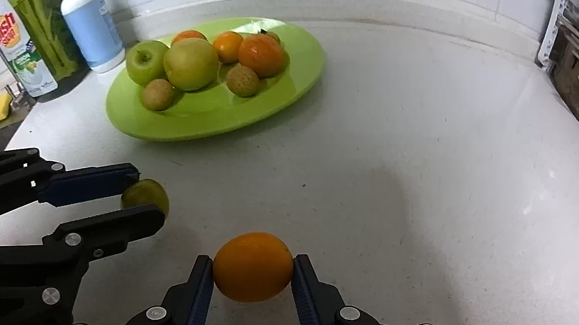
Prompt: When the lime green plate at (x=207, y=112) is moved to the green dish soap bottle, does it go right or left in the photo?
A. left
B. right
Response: A.

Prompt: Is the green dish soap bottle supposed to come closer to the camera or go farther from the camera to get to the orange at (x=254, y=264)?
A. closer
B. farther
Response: A.

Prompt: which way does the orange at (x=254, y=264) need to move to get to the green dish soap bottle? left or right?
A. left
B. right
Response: A.

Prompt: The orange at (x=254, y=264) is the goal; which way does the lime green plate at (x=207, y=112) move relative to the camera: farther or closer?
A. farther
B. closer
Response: B.

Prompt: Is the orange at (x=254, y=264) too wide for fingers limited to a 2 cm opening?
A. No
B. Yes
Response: B.

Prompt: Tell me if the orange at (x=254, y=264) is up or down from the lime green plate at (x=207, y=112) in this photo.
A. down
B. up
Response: A.

